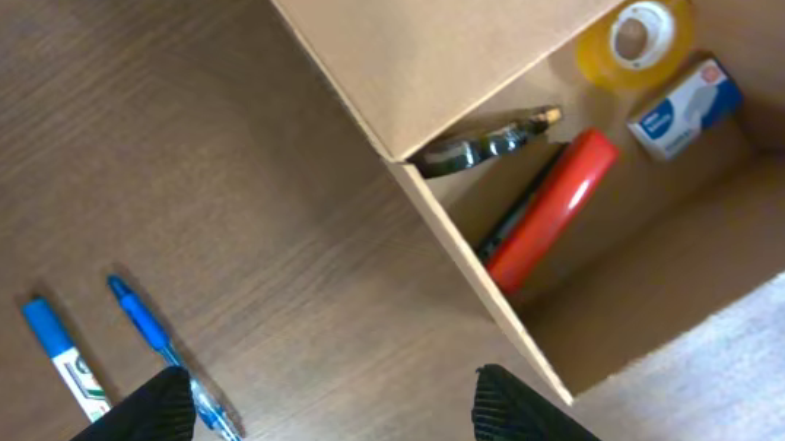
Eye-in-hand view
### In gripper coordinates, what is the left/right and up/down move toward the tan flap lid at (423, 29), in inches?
Aligning the claw with the tan flap lid at (423, 29) in the gripper frame takes 1 in to the right and 2 in up.

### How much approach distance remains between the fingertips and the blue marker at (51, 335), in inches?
The fingertips would draw level with the blue marker at (51, 335) after a forward move of 7 in.

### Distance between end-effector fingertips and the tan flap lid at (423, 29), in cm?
The separation between the fingertips and the tan flap lid at (423, 29) measures 15 cm.

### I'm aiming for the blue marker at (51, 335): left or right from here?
With the gripper as reference, the blue marker at (51, 335) sits to the left.

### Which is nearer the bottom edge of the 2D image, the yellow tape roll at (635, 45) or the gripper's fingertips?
The gripper's fingertips are closer to the bottom edge than the yellow tape roll at (635, 45).

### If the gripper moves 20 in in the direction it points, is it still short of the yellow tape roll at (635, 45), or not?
No.

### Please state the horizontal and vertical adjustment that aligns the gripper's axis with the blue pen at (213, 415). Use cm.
The in-plane displacement from the gripper axis to the blue pen at (213, 415) amounts to 8 cm to the left and 18 cm down.

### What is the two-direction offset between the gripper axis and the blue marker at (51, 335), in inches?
In gripper coordinates, pointing the fingers straight at the blue marker at (51, 335) calls for a shift of 7 in to the left and 5 in down.

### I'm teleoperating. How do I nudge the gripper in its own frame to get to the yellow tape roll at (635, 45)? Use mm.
The hand-frame displacement from the fingertips to the yellow tape roll at (635, 45) is 174 mm to the right, 43 mm up and 223 mm forward.

